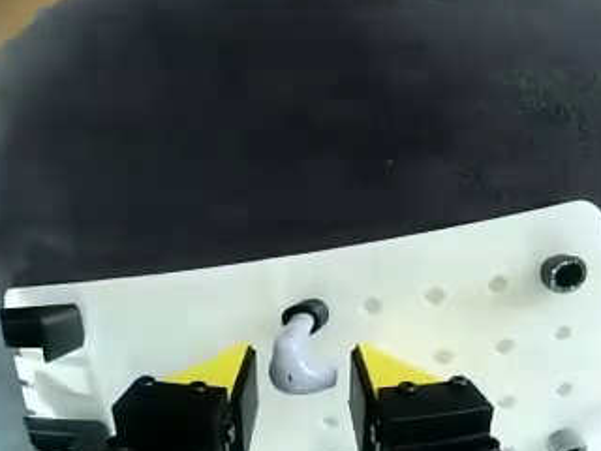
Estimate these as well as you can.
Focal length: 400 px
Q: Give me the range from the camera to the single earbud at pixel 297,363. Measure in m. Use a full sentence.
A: Along the camera's viewing axis, the single earbud at pixel 297,363 is 0.096m out.
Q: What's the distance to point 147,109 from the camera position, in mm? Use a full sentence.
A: The camera sees point 147,109 at a depth of 165mm.
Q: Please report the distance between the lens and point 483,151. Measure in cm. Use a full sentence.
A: From the lens, point 483,151 is about 11.8cm away.
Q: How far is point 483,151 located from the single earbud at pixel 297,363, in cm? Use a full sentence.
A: Going straight from point 483,151 to the single earbud at pixel 297,363 covers 8.7cm.
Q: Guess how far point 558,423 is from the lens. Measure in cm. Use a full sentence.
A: The z-distance from the camera to point 558,423 is 10.0cm.
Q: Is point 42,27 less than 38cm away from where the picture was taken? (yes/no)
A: yes
